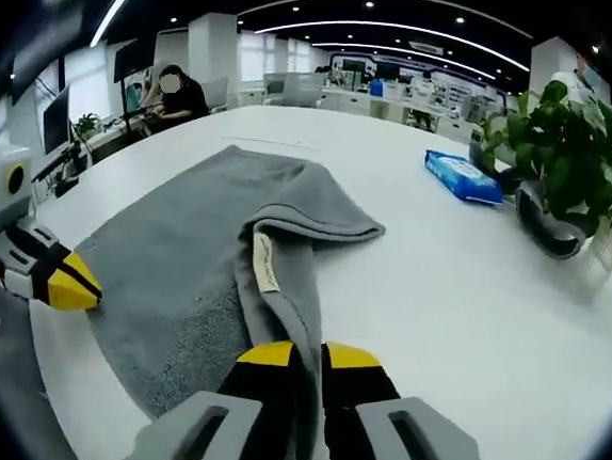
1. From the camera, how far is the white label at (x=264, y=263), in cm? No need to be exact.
about 15 cm
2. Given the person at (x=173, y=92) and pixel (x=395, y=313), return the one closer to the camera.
pixel (x=395, y=313)
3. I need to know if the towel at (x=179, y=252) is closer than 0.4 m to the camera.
yes
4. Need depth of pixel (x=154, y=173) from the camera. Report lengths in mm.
about 372 mm
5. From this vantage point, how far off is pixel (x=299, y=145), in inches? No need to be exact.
about 18 in
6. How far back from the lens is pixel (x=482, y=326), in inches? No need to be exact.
about 5 in
